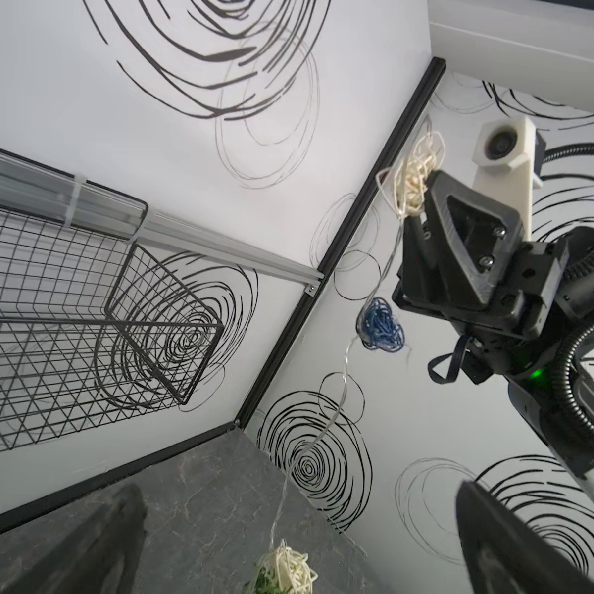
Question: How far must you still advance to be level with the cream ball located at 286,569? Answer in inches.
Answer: 1.6 inches more.

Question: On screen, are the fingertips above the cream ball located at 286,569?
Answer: Yes.

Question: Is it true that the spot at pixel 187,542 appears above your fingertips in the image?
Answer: No.

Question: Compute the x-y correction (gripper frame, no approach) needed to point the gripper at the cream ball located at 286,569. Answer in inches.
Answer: Move 0.3 inches left and 4.8 inches down.

